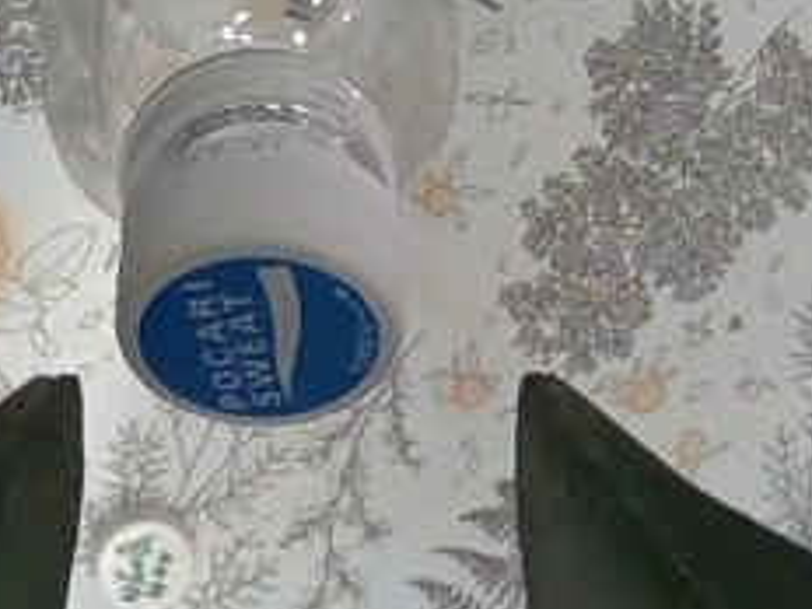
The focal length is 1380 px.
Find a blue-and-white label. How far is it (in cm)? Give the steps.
Pixel: (250, 337)
Edges: (141, 339), (383, 339)
Size in pixels = 383 - 141 = 242 px
Actual size ~ 2.5 cm
Distance from the camera = focal length * actual size / size in pixels = 1380 * 2.5 / 242 = 14.3 cm
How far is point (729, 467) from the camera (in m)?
0.45
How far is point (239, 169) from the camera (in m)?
0.14
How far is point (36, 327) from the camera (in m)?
0.39
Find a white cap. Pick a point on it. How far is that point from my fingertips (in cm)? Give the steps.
Where the fingertips would meet: pixel (296, 409), depth ~ 14.9 cm
White cap: pixel (264, 267), depth ~ 13.4 cm
Ahead = object depth - fingertip depth = 13.4 - 14.9 = -1.5 cm
Right of the fingertips ~ -0.3 cm
Down from the fingertips ~ -1.6 cm
Total distance = sqrt(ahead**2 + right**2 + down**2) = sqrt((-1.5)**2 + (-0.3)**2 + (-1.6)**2) = 2.2 cm
